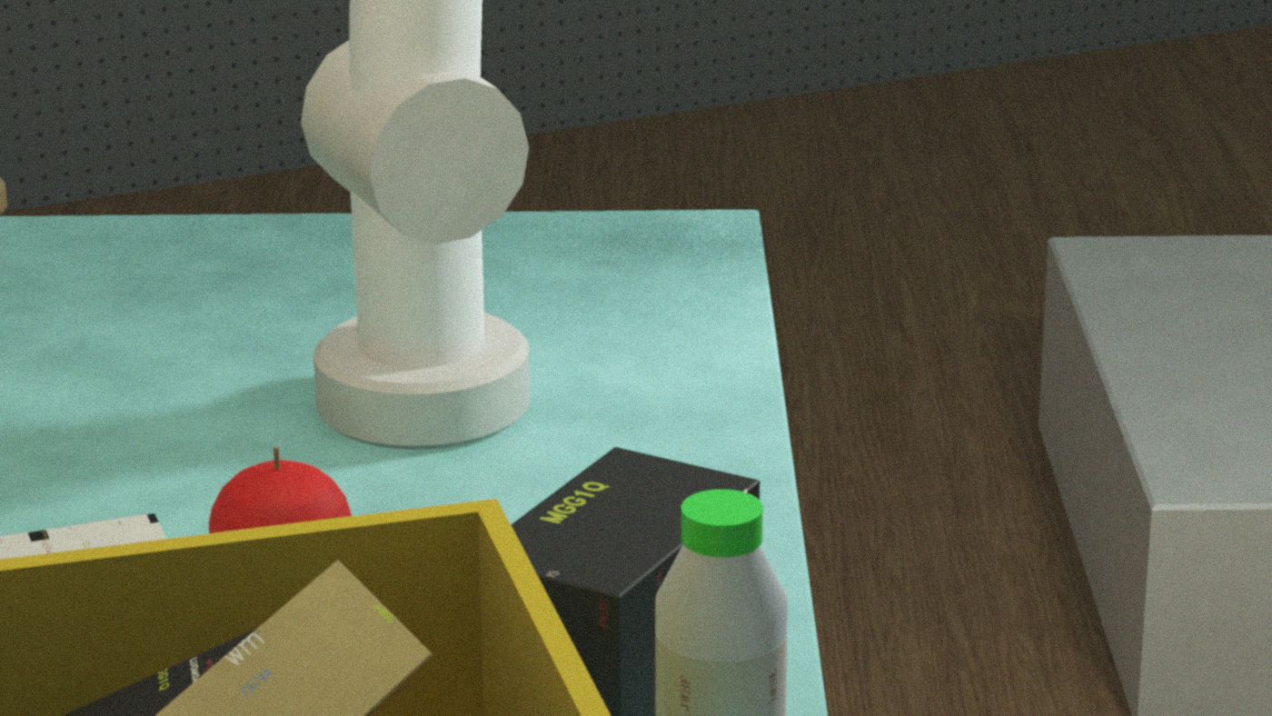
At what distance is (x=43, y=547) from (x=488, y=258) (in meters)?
0.40

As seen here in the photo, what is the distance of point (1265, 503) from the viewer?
264.0 cm

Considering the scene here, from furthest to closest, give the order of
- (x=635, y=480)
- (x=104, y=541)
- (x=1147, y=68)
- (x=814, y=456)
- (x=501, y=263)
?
1. (x=1147, y=68)
2. (x=814, y=456)
3. (x=501, y=263)
4. (x=104, y=541)
5. (x=635, y=480)

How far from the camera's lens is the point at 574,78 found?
14.026 ft

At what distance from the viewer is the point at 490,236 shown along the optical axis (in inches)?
67.27

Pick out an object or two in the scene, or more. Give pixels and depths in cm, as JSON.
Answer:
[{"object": "bottle", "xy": [721, 615], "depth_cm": 109.3}]

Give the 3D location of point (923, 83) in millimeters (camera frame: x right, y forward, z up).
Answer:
(430, 4482, 411)

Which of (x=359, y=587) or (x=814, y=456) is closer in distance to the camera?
(x=359, y=587)

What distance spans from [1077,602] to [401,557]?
1.93m

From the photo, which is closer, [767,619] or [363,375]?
[767,619]

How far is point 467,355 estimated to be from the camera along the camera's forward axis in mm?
1458

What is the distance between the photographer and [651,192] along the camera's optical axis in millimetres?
4053

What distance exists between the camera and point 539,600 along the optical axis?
41.16 inches

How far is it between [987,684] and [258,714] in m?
1.89

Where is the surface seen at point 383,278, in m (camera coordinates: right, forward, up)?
(-0.121, 1.434, 0.038)

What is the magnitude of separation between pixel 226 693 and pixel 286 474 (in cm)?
30.9

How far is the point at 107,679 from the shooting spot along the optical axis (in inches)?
43.15

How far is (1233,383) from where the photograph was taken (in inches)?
113.39
